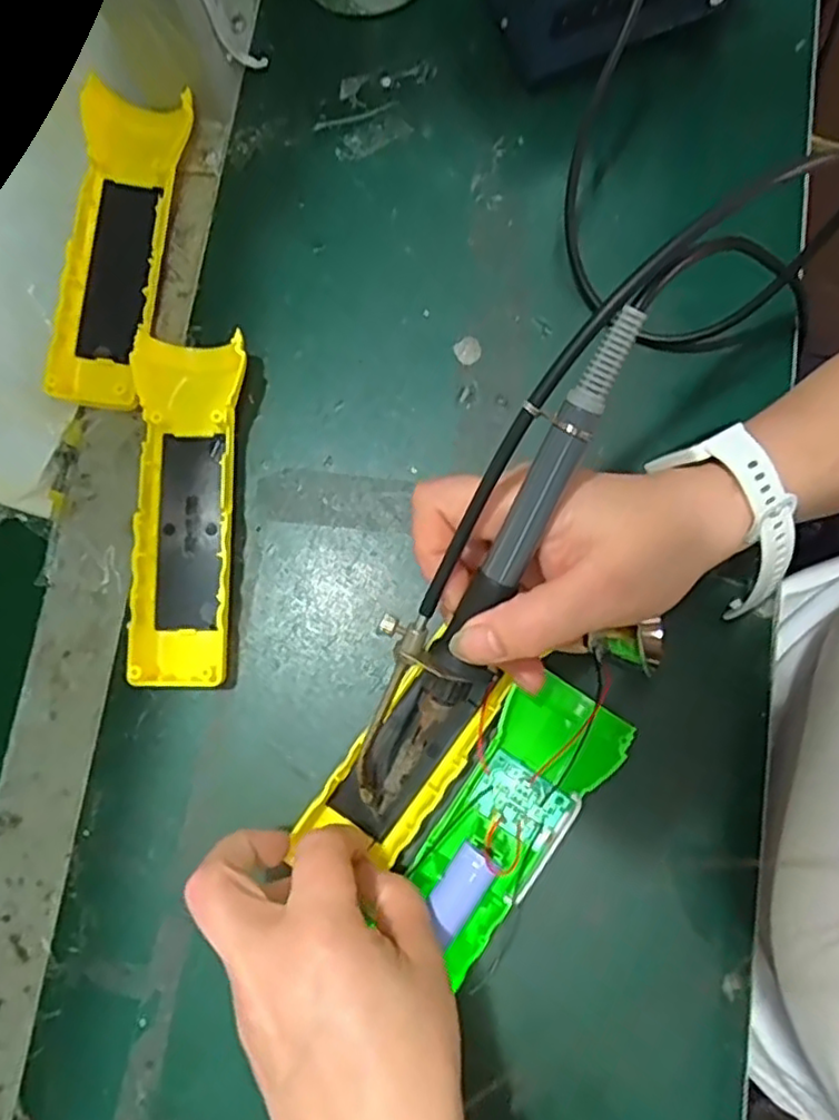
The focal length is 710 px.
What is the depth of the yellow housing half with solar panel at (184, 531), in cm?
33.3
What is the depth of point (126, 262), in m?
0.35
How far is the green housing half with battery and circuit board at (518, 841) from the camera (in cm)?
29.9
